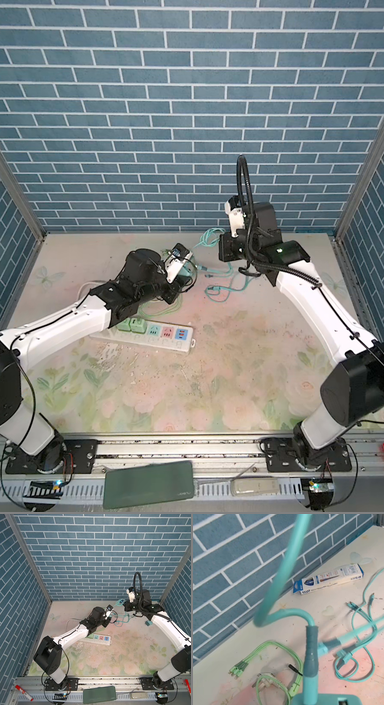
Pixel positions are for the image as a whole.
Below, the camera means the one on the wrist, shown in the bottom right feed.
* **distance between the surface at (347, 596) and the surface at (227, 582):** 0.300 m
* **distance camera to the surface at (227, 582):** 0.432 m
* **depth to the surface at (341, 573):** 0.440 m
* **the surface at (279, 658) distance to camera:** 0.360 m
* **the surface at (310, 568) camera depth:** 0.548 m
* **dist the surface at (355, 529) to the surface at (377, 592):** 0.310 m
